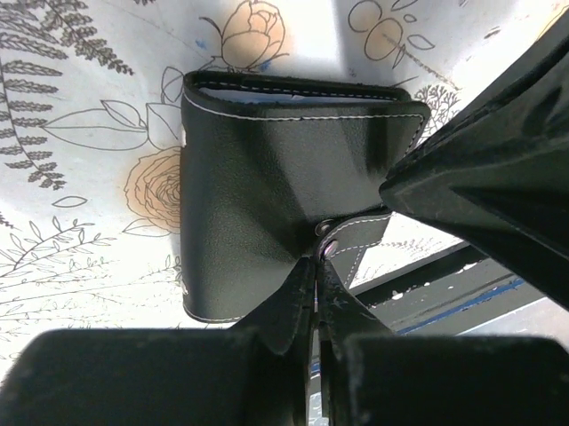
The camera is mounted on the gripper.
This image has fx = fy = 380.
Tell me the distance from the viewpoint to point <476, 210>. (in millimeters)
96 mm
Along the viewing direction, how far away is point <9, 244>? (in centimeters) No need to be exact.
13 cm
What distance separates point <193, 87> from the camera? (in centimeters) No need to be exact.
10 cm
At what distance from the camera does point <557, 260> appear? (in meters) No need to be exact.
0.09 m
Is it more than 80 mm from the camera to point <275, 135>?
yep
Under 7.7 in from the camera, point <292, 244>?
yep
